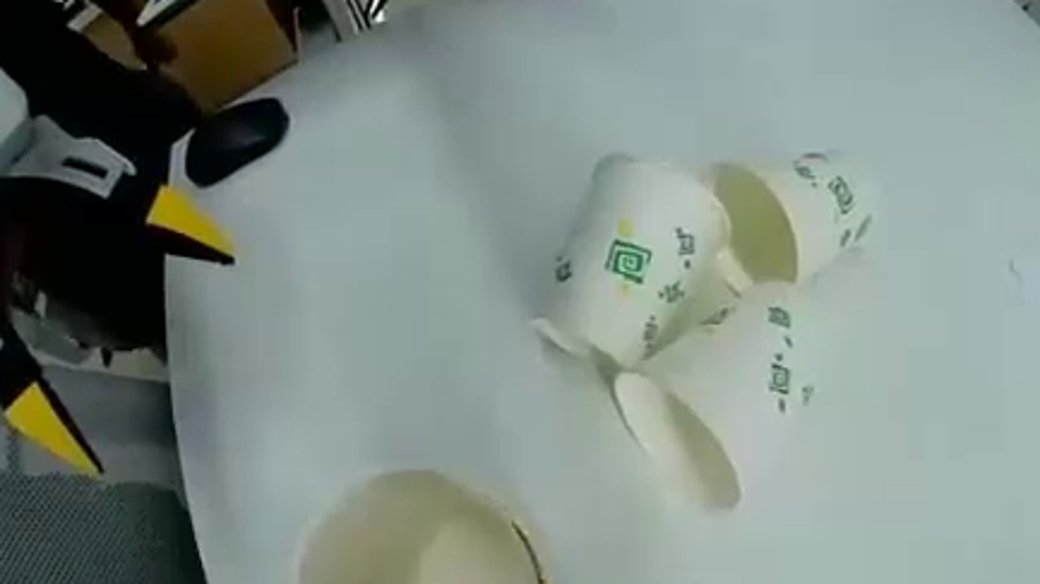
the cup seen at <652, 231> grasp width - 0.06 m
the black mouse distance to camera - 0.33 m
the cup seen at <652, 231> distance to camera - 0.20 m
